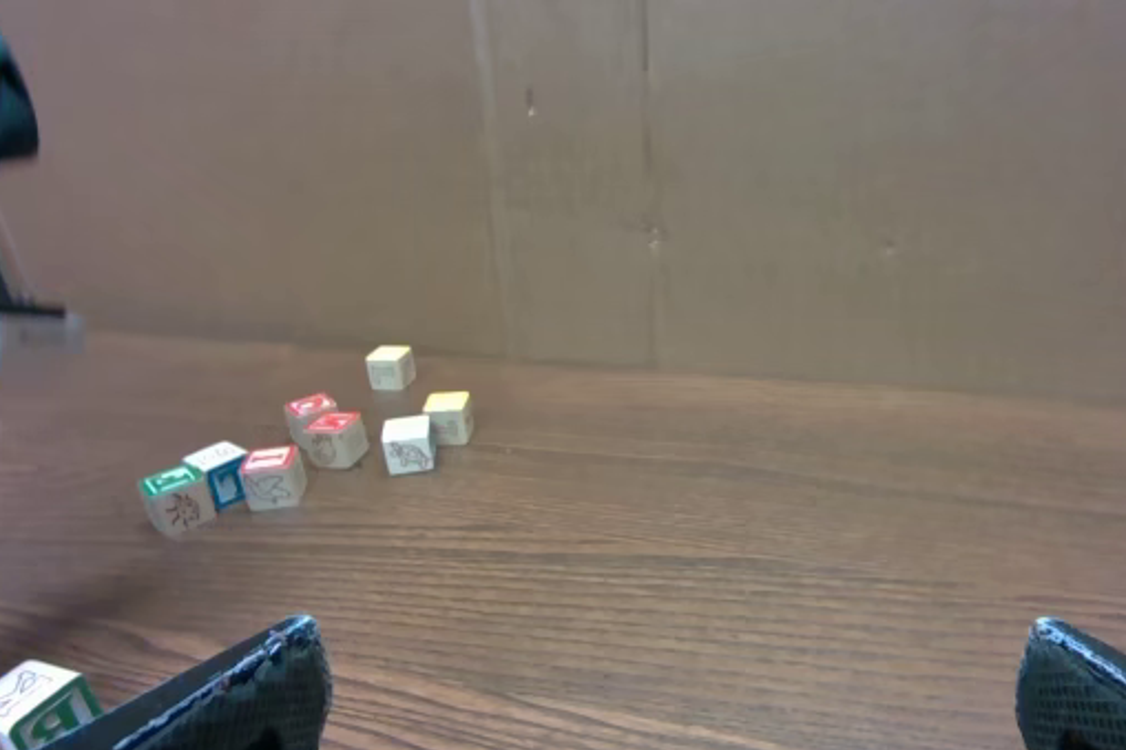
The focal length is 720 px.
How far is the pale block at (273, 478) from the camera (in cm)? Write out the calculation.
True span ~ 3.7 cm
Endpoints: (270, 450), (278, 507)
Apparent span = sqrt((278 - 270)**2 + (507 - 450)**2) = 58 px
Depth = focal length * true span / apparent span = 720 * 3.7 / 58 = 45.9 cm
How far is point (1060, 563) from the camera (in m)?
0.396
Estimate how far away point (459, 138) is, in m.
0.612
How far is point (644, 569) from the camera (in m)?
0.400
